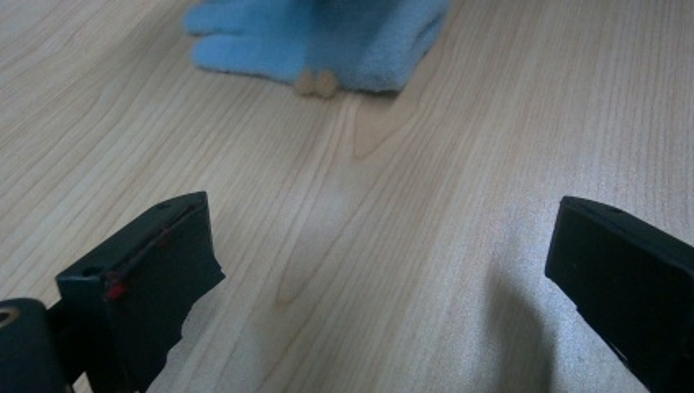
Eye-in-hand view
Prompt: What's the depth of pixel 426,205 in this frame?
Response: I'd estimate 12.2 centimetres.

Prompt: What's the camera depth reading for pixel 275,138?
Response: Around 14.2 centimetres.

Prompt: please estimate depth for pixel 298,61
Response: Pixel 298,61 sits about 15.1 centimetres away.

Prompt: Is pixel 144,356 located more distant from the camera compared to pixel 401,56? Write 1 for yes and 0 for no.
Response: 0

